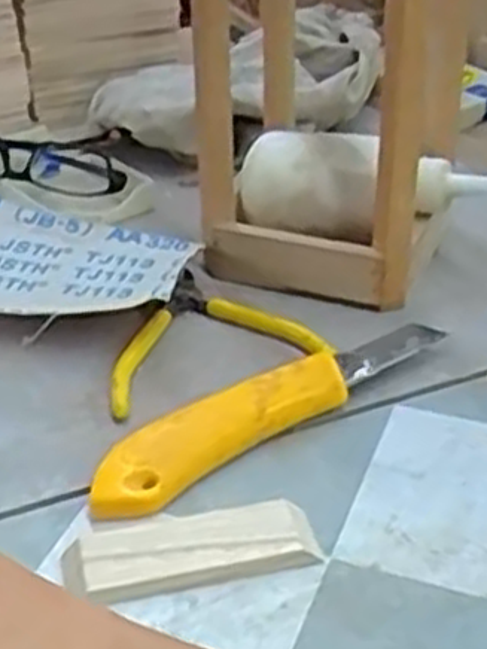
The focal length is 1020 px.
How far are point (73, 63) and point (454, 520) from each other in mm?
514

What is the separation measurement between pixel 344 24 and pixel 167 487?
0.494 meters

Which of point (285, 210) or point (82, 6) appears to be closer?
point (285, 210)

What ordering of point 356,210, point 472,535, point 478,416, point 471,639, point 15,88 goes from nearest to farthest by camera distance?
point 471,639
point 472,535
point 478,416
point 356,210
point 15,88

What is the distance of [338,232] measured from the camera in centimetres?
54.4

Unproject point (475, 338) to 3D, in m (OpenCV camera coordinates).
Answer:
(0.118, 0.007, 0.523)

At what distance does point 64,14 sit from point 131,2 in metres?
0.055

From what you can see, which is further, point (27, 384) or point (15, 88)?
point (15, 88)

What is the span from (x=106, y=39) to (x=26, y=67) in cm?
7.0

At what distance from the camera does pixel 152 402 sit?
0.474 m

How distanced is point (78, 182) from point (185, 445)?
28.1 cm

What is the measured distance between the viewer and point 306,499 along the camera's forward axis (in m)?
0.427

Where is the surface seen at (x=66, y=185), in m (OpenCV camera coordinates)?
(-0.116, -0.091, 0.659)

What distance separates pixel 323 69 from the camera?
0.747 meters

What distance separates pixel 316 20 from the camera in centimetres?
81.8

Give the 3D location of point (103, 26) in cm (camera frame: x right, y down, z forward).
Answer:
(-11.0, -23.4, 78.8)

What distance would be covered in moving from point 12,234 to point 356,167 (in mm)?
195

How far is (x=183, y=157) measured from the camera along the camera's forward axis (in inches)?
26.66

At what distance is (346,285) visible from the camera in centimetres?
54.5

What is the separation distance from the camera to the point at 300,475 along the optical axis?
442 millimetres

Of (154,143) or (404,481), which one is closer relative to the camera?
(404,481)

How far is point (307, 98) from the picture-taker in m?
0.699

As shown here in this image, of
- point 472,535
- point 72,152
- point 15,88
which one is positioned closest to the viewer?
point 472,535
